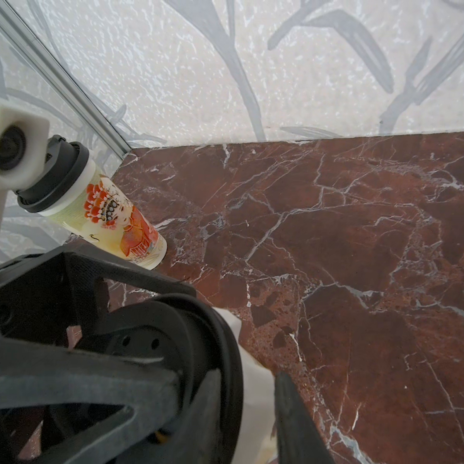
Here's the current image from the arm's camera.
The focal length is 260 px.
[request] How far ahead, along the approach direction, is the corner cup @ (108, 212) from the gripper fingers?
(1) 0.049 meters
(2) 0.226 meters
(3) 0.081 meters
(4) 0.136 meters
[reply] 2
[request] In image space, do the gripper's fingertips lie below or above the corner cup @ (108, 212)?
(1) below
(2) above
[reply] 1
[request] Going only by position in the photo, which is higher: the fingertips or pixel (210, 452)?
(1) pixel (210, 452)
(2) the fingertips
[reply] 2
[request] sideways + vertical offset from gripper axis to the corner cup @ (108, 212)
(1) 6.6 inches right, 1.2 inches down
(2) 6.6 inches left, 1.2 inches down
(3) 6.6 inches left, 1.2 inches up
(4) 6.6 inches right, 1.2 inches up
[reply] 2
